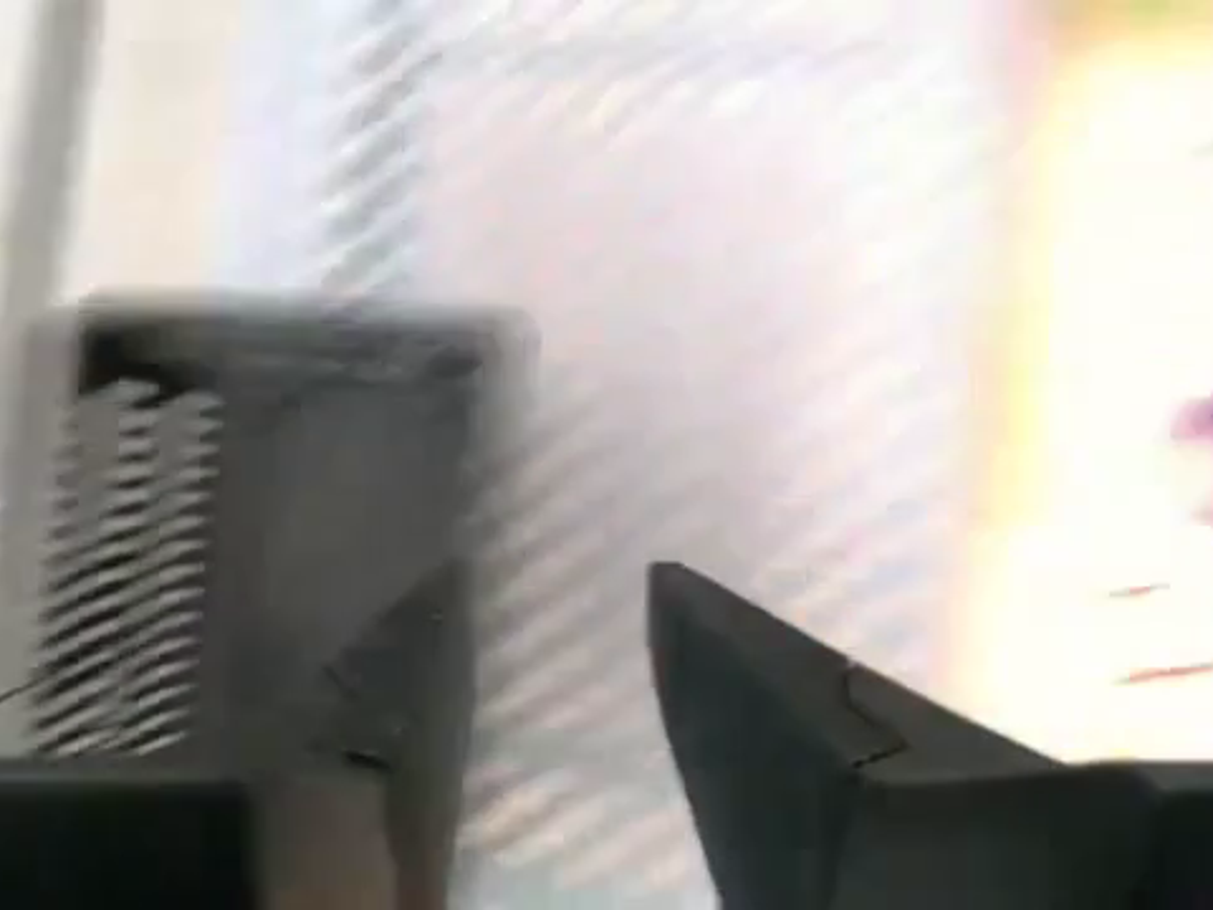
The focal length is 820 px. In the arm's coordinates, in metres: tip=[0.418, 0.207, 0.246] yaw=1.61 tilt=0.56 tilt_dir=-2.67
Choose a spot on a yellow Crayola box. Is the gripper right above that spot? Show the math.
Yellow Crayola box: at (1125, 610)
Going straight down, the gripper lands at: (666, 593)
Gap right in the image ≈ 0.168 m
Gap up in the image ≈ -0.009 m
Image right, in the arm's axes = (cos(yaw), sin(yaw)) = (cos(1.61), sin(1.61)) = (-0.039, 0.999)
Image up, in the arm's axes = (-sin(yaw), cos(yaw)) = (-0.999, -0.039)
Move = gap right · image right + gap up · image up = 0.168 · (-0.039, 0.999) + (-0.009) · (-0.999, -0.039) = (0.002, 0.168) m
Target = tip + move = (0.418, 0.207) + (0.002, 0.168) = (0.420, 0.375) m
Length of the move = √(0.002² + 0.168²) = 0.168 m
Lined up (within 0.02 m)? 0.168 ≥ 0.02, so no
